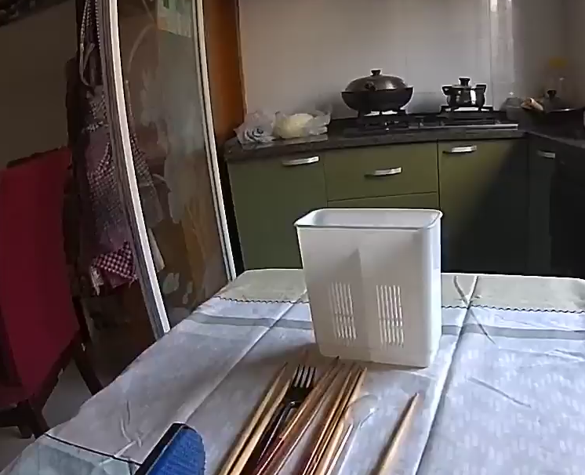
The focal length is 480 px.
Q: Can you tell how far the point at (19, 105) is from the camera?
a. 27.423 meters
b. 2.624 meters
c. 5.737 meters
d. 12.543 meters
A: b. 2.624 meters
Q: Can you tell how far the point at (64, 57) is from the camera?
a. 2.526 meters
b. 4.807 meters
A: a. 2.526 meters
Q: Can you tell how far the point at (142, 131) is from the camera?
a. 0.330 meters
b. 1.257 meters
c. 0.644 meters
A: b. 1.257 meters
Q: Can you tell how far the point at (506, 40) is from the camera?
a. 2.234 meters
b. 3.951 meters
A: a. 2.234 meters
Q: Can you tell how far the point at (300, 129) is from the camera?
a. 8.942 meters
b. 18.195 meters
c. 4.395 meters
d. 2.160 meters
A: d. 2.160 meters
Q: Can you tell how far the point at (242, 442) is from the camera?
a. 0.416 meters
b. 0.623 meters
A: a. 0.416 meters
